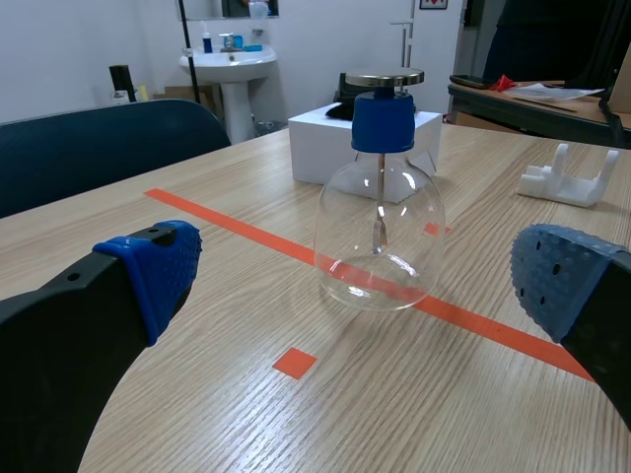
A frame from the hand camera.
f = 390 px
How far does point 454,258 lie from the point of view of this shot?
about 13.1in
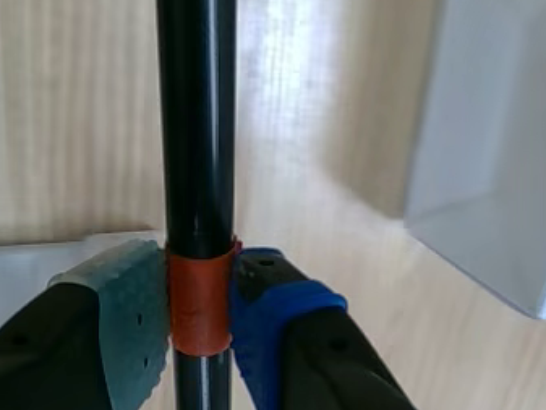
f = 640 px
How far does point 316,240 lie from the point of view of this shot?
about 10.0in
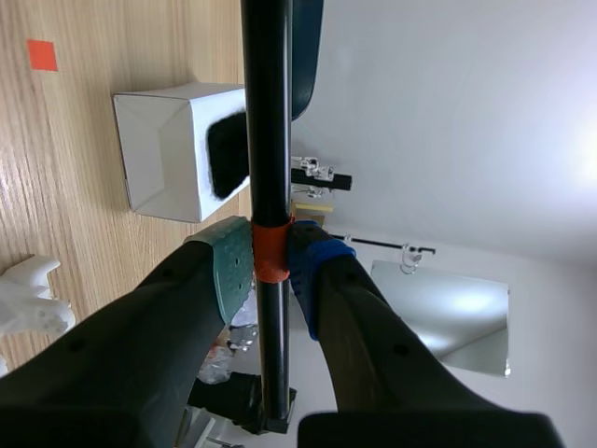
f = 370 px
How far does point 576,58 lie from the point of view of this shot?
about 52.8in
